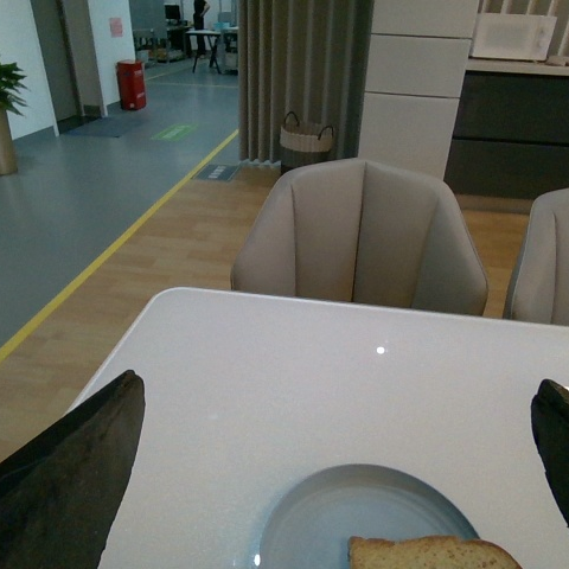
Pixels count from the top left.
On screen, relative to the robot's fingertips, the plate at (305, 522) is lower.
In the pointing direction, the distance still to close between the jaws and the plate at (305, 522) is 200 mm.
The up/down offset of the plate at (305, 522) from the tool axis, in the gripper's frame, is 348 mm down.
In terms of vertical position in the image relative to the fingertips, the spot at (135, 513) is further down.
